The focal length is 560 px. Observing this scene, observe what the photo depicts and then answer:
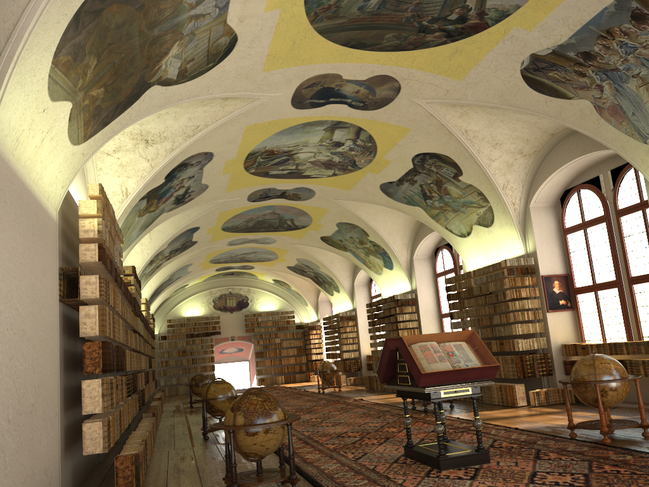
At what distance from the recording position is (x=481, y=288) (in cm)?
1618

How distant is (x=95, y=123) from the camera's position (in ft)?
26.5

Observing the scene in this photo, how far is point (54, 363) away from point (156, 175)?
6.18 m

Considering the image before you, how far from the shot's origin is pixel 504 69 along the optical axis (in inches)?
440

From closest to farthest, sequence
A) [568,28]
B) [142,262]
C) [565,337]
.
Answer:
1. [568,28]
2. [565,337]
3. [142,262]

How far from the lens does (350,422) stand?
47.1ft

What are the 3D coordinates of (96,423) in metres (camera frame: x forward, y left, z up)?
(8.21, 3.34, -2.47)

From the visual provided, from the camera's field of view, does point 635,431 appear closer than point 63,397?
No

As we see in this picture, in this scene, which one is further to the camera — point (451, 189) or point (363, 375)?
point (363, 375)

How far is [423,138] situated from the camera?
1461cm

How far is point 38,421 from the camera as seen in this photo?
21.5ft

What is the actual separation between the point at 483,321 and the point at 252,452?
33.7 feet

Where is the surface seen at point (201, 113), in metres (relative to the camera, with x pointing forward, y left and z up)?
(11.77, 2.58, 2.96)

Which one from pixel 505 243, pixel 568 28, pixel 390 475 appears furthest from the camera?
pixel 505 243

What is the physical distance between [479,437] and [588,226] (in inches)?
330

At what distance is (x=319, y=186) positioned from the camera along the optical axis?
1918 cm

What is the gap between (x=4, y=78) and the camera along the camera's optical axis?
205 inches

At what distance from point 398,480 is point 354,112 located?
8.84m

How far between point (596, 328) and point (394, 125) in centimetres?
733

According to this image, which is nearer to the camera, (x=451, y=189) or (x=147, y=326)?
(x=451, y=189)

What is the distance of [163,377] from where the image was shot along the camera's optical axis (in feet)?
119

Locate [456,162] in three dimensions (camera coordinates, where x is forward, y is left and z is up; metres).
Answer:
(15.14, -3.56, 2.50)

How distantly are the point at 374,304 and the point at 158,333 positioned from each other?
18.0 meters
